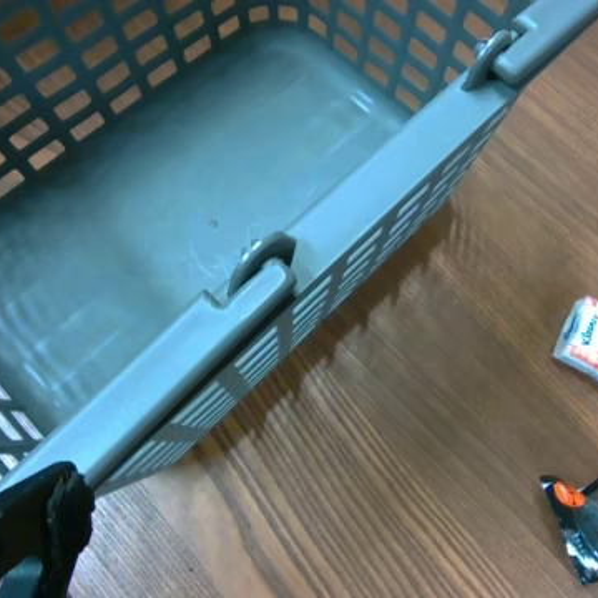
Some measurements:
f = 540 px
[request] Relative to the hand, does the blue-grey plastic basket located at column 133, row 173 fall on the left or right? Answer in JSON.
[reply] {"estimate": "left"}
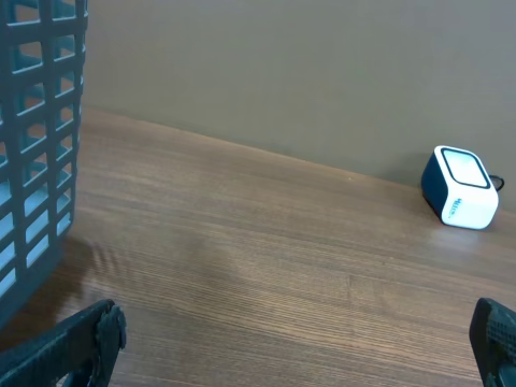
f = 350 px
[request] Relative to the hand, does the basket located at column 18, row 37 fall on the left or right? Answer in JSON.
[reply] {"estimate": "left"}
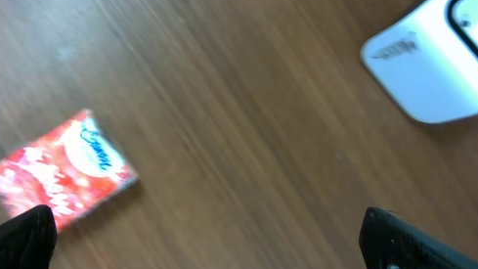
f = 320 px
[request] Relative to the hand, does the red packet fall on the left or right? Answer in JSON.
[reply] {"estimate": "left"}
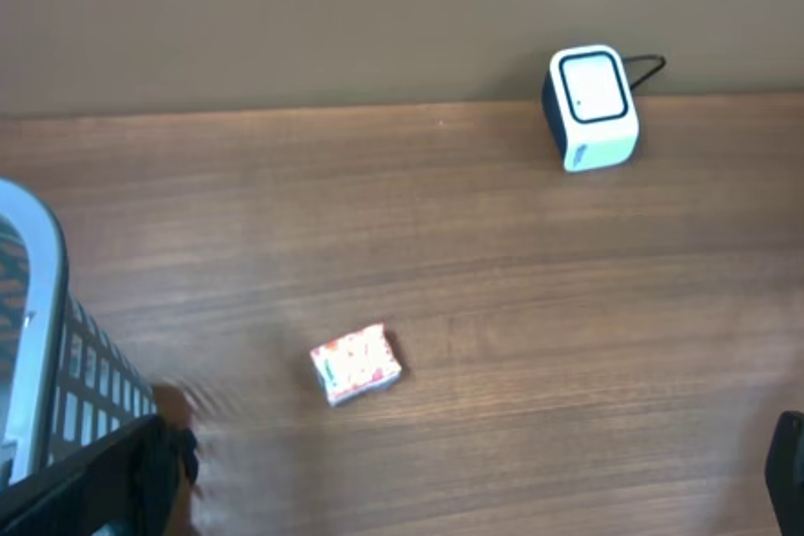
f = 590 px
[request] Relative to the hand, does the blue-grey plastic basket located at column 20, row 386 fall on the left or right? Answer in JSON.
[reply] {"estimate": "left"}
